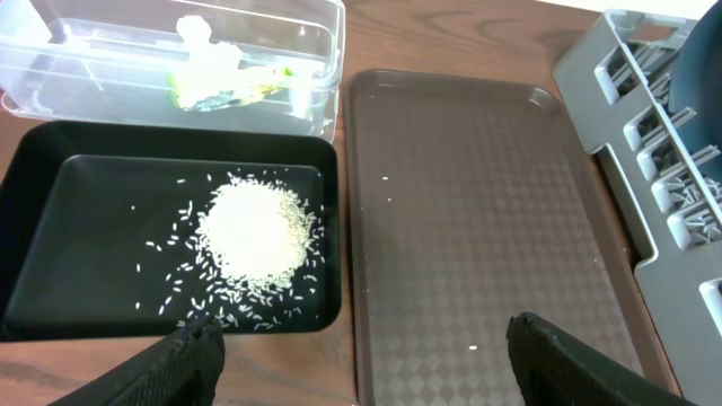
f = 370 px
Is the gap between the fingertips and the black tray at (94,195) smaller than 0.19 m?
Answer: No.
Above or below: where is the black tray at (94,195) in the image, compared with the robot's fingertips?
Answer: Above.
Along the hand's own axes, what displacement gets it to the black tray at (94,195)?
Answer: Left 0.248 m, down 0.068 m, forward 0.231 m.
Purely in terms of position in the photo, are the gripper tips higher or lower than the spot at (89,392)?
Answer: Higher.
